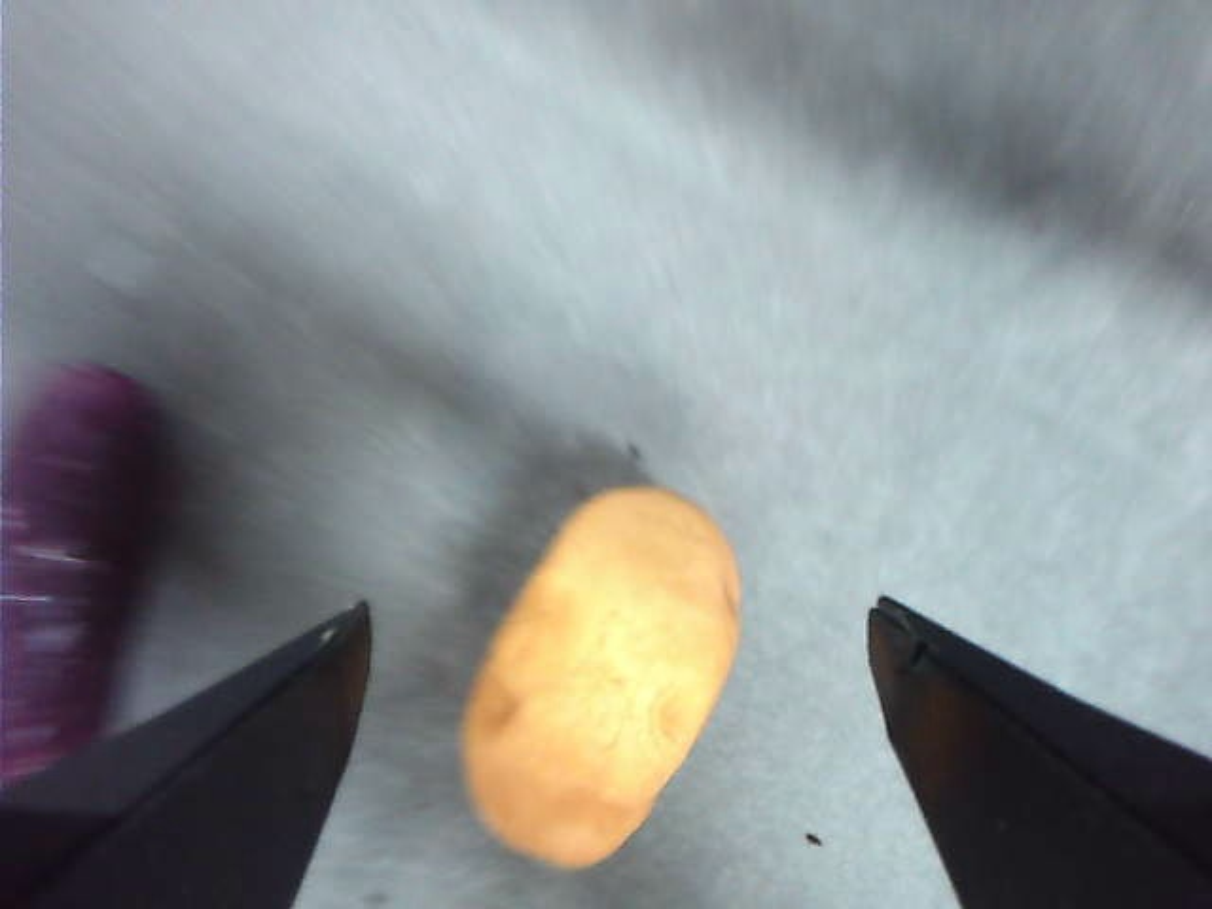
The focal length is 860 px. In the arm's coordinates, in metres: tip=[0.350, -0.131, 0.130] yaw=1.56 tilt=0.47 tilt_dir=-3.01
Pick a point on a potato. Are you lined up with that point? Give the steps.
Potato: pixel (603, 671)
Going straight down, the gripper lands at: (641, 604)
Error right in the picture ≈ -0.009 m
Error up in the picture ≈ -0.015 m
Picture right, in the arm's axes = (cos(yaw), sin(yaw)) = (cos(1.56), sin(1.56)) = (0.011, 1.000)
Picture up, in the arm's axes = (-sin(yaw), cos(yaw)) = (-1.000, 0.011)
Move = error right × picture right + error up × picture up = -0.009 × (0.011, 1.000) + (-0.015) × (-1.000, 0.011) = (0.015, -0.009) m
New position = tip + move = (0.350, -0.131) + (0.015, -0.009) = (0.365, -0.140) m
Distance to move = √(0.015² + (-0.009)²) = 0.017 m
Lined up (within 0.02 m)? 0.017 < 0.02, so yes
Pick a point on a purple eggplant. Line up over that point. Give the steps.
Purple eggplant: pixel (67, 548)
Going straight down, the gripper lands at: (641, 604)
Error right in the picture ≈ -0.151 m
Error up in the picture ≈ 0.013 m
Picture right, in the arm's axes = (cos(yaw), sin(yaw)) = (cos(1.56), sin(1.56)) = (0.011, 1.000)
Picture up, in the arm's axes = (-sin(yaw), cos(yaw)) = (-1.000, 0.011)
Move = error right × picture right + error up × picture up = -0.151 × (0.011, 1.000) + 0.013 × (-1.000, 0.011) = (-0.015, -0.151) m
New position = tip + move = (0.350, -0.131) + (-0.015, -0.151) = (0.335, -0.282) m
Distance to move = √((-0.015)² + (-0.151)²) = 0.152 m
Already lined up (within 0.02 m)? 0.152 ≥ 0.02, so no
